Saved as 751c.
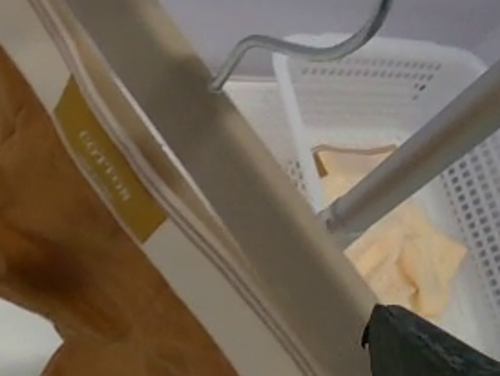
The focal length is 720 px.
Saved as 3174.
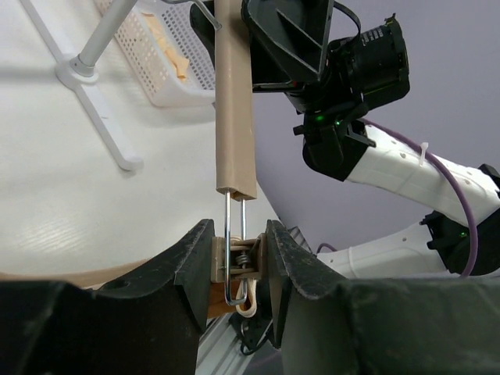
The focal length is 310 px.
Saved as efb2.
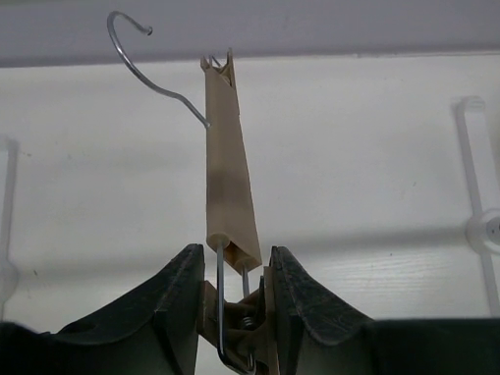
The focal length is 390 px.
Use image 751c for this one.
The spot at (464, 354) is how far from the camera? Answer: 4.4 in
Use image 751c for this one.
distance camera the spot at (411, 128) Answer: 31.7 in
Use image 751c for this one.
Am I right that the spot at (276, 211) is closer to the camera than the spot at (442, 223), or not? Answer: yep
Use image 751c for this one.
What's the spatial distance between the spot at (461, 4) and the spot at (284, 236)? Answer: 24.5 in
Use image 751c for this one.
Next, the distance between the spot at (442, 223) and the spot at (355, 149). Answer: 5.1 in
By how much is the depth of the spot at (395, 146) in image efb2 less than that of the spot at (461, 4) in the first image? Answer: 8.4 in
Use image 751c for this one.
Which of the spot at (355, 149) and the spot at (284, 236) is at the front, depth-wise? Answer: the spot at (284, 236)
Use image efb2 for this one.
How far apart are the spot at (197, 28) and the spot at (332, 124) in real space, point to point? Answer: 8.6 in
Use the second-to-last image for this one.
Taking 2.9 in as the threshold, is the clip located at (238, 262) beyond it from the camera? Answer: yep
